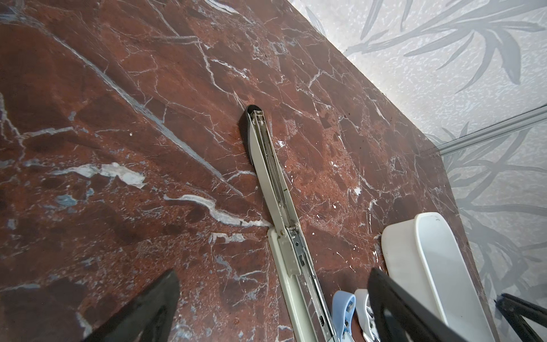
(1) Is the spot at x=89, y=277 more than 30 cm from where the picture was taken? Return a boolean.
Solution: false
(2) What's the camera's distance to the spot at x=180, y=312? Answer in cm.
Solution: Its depth is about 15.2 cm.
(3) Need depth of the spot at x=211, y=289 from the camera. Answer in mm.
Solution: Looks like 169 mm.
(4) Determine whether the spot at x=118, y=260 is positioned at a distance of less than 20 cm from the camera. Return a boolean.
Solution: true
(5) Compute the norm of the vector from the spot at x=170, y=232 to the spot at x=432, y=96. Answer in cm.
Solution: About 82.1 cm, straight-line.
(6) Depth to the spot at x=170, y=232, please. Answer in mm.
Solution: I'd say 166 mm.
